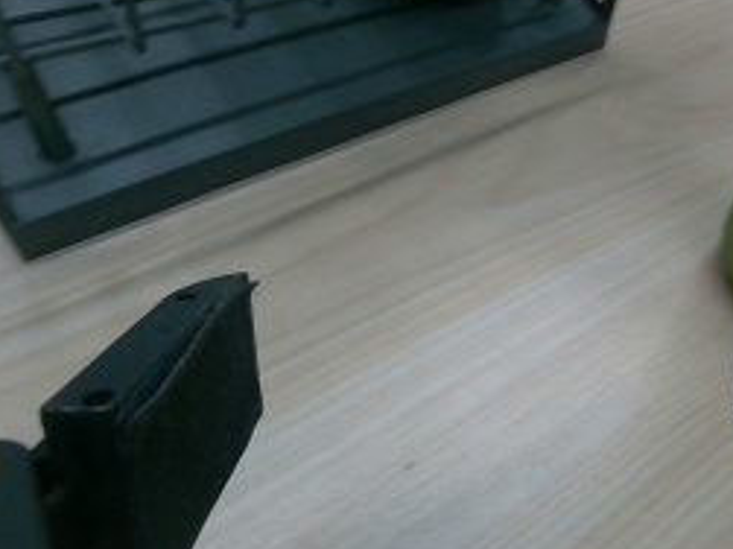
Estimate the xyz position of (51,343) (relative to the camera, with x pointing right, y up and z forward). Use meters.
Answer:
(-0.077, -0.017, 0.169)

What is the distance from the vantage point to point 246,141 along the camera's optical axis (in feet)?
0.65

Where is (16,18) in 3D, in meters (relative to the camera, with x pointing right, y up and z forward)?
(-0.108, 0.080, 0.211)

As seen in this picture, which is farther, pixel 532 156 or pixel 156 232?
pixel 532 156

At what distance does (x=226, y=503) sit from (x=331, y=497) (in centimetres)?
2.2

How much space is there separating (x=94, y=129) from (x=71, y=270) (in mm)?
41

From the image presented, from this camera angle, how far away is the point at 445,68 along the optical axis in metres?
0.22

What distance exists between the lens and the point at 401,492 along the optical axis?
0.14m

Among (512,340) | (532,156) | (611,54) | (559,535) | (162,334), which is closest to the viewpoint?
(162,334)

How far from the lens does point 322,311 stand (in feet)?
0.57

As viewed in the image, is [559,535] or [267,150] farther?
[267,150]

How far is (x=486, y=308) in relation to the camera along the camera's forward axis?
174mm

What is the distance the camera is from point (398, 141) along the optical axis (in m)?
0.22

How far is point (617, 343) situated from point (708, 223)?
0.06 meters

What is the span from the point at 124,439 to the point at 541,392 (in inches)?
4.47

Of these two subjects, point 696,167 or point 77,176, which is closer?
point 77,176

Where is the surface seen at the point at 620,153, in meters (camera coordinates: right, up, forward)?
(0.091, 0.043, 0.216)

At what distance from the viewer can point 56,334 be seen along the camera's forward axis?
0.17m

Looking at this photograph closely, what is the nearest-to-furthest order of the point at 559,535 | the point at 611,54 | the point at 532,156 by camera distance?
the point at 559,535
the point at 532,156
the point at 611,54

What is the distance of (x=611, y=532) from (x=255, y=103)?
15.7cm

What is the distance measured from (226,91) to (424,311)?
0.310 feet

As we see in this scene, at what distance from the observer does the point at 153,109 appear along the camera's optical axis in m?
0.20

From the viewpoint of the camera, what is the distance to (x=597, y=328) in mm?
169
